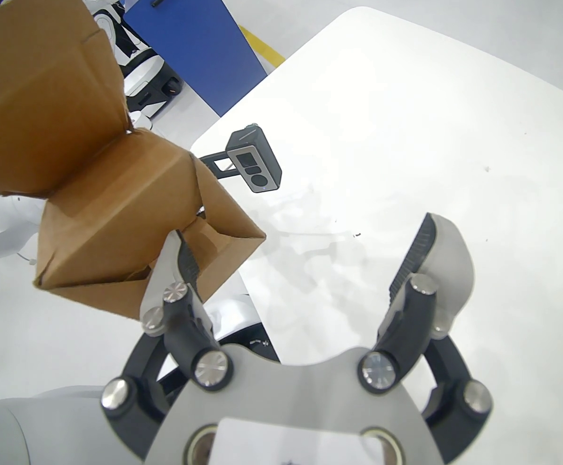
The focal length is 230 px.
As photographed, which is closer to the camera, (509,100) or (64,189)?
(64,189)

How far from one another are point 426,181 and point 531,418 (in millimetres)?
312

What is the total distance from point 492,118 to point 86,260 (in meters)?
0.504

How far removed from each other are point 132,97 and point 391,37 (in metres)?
2.397

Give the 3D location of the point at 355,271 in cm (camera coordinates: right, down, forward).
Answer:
(11.8, 5.9, 34.0)

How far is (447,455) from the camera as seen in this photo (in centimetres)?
5.1

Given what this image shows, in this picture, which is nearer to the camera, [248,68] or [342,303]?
[342,303]

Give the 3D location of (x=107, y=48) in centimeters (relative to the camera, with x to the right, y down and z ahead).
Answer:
(-8.0, -8.3, 9.5)

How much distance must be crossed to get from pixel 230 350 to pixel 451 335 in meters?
0.320

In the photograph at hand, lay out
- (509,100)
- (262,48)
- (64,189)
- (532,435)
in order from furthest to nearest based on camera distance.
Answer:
(262,48)
(509,100)
(532,435)
(64,189)

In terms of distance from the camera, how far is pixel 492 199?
0.285 metres

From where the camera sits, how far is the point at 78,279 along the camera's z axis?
0.095 meters

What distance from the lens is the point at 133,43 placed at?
2.129m

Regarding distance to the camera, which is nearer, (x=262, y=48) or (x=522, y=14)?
(x=522, y=14)

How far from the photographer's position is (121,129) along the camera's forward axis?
0.409 ft

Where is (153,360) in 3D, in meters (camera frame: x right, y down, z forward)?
(-0.042, 0.043, 0.078)

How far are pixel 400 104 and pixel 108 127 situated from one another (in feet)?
1.471

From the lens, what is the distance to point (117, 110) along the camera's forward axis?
115mm

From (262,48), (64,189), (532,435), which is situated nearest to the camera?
(64,189)

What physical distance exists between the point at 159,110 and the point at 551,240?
9.271ft

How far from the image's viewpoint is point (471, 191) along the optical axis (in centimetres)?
29.9

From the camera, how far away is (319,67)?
0.492 m

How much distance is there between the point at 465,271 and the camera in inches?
2.87
